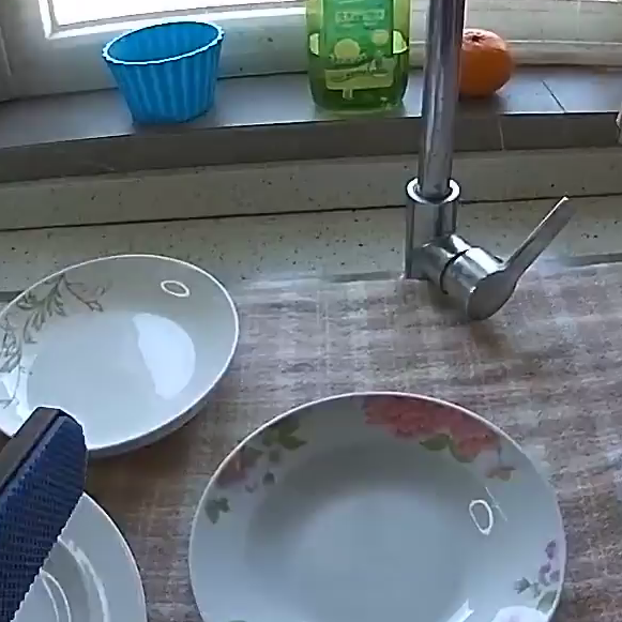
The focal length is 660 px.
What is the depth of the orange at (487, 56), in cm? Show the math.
Real size ≈ 6.2 cm
Edge pixels: (485, 96), (489, 31)
Size in the image = sqrt((489 - 485)^2 + (96 - 31)^2) = 65 px
Distance from the camera = focal length * real size / size in the image = 660 * 6.2 / 65 = 63.0 cm
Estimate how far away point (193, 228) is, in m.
0.603
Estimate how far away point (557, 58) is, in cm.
68.3
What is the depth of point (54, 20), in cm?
64.3
